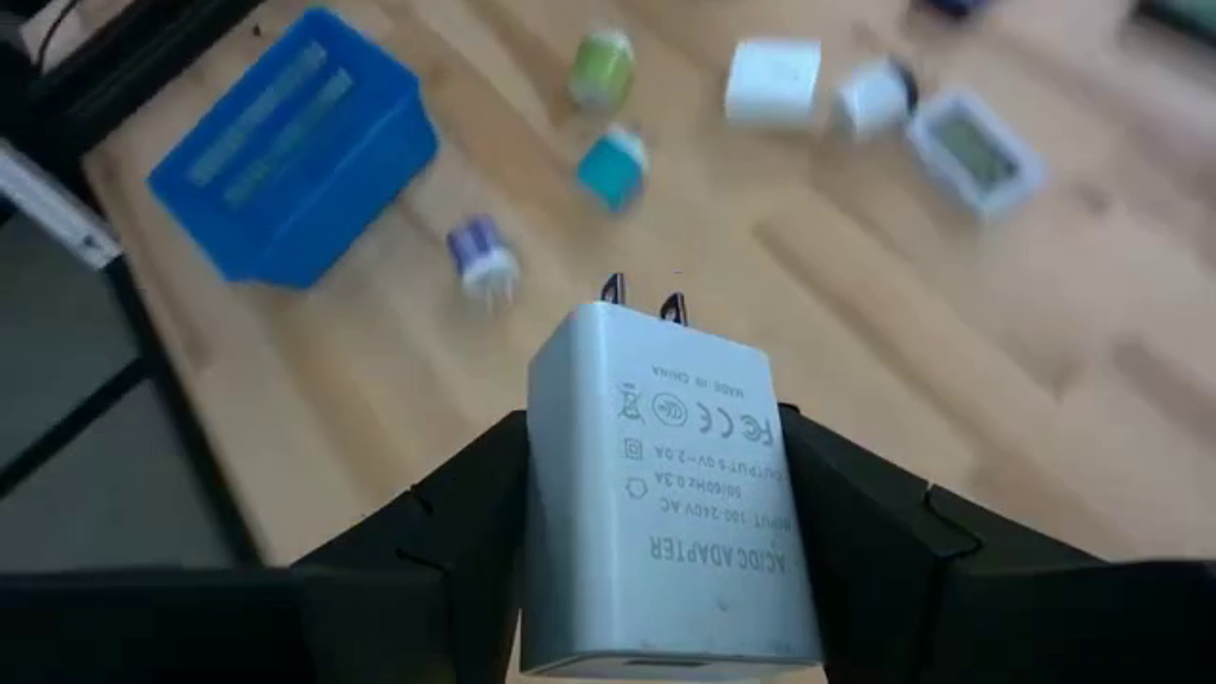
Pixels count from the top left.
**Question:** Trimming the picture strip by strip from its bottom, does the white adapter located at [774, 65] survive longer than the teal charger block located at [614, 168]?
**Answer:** Yes

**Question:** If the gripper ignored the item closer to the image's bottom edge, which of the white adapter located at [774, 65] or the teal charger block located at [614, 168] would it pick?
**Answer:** The white adapter

